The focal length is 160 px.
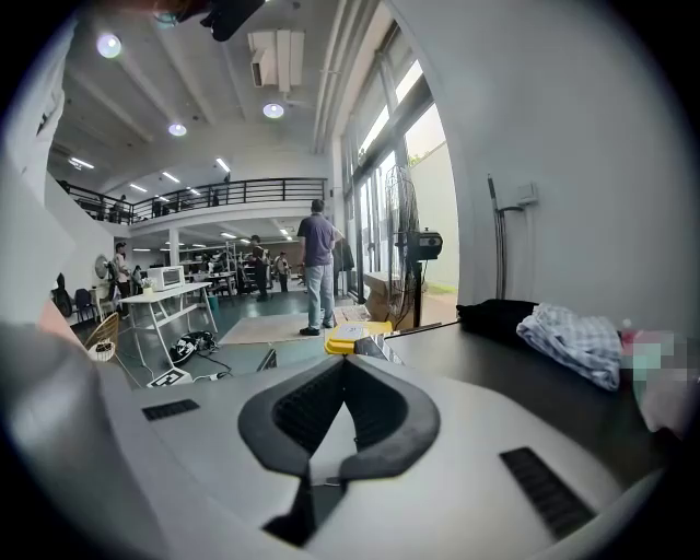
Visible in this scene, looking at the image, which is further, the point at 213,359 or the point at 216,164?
the point at 216,164

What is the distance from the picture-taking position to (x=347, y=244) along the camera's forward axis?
3.819m

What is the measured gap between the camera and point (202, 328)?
2.143 meters

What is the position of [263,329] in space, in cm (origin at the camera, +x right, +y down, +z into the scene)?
(-127.0, 85.6, 229.4)

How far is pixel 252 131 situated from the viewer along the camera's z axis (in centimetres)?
403.9

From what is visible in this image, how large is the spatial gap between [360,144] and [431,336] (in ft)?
13.431

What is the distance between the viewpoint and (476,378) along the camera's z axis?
157mm

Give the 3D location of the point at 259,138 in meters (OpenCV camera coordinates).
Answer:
(-2.985, -4.680, 4.350)

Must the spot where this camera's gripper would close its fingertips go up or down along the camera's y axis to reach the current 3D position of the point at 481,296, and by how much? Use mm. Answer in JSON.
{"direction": "down", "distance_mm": 59}

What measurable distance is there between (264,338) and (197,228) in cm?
557.0

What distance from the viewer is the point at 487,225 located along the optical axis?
60.5 centimetres

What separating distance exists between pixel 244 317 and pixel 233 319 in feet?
0.677

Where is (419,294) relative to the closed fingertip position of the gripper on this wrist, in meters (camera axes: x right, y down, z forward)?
(0.416, 0.065, 0.768)

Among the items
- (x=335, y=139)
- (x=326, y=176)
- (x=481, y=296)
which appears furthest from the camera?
(x=326, y=176)

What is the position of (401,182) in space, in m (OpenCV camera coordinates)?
(0.650, -1.072, 1.731)

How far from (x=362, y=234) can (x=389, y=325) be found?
2683mm

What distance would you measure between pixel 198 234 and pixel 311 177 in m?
4.656

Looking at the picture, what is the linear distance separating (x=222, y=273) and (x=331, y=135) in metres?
5.211

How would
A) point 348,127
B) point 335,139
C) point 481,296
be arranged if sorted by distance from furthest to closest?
1. point 335,139
2. point 348,127
3. point 481,296

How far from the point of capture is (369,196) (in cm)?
271.9

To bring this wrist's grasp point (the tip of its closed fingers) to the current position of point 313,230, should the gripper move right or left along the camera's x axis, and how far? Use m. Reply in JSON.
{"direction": "left", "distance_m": 0.412}

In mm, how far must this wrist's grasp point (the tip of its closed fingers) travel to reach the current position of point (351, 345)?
784

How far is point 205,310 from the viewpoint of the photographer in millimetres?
3048

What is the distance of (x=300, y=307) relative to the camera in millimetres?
3384

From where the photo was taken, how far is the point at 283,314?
2976 millimetres

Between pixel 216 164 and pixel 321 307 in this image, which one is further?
pixel 216 164

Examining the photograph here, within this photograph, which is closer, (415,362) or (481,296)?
(415,362)
